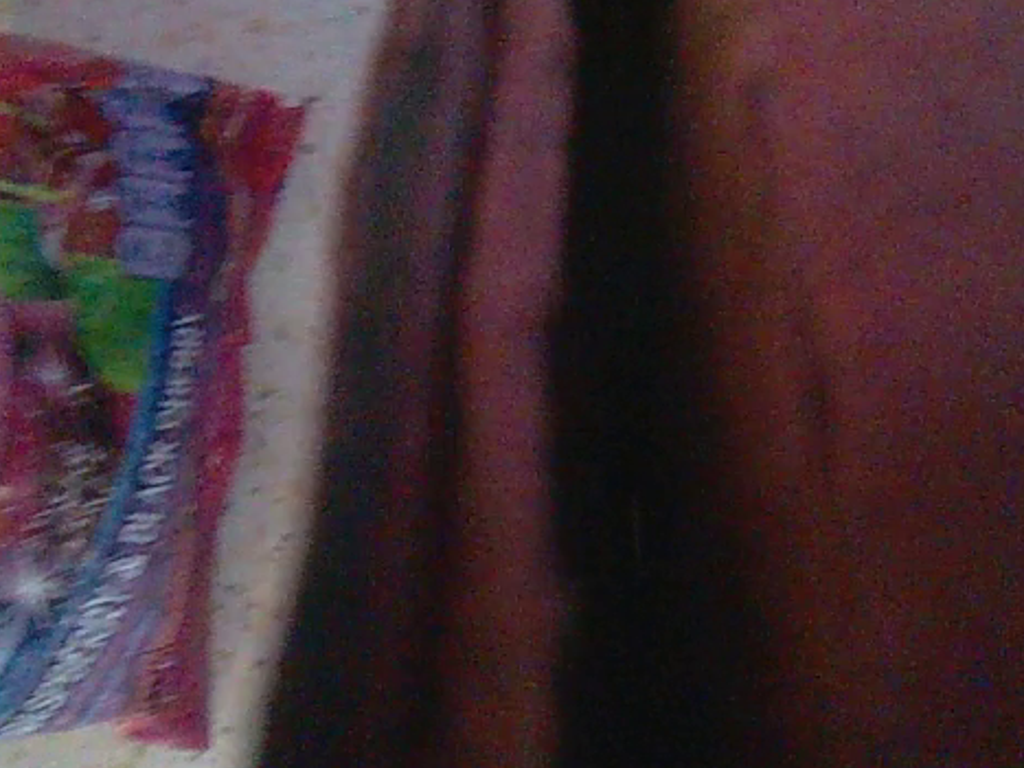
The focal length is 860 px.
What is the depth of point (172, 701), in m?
0.15
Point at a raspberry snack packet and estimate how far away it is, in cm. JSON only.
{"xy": [108, 189], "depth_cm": 13.2}
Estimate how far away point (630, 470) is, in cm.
19.1
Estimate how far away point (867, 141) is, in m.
0.21
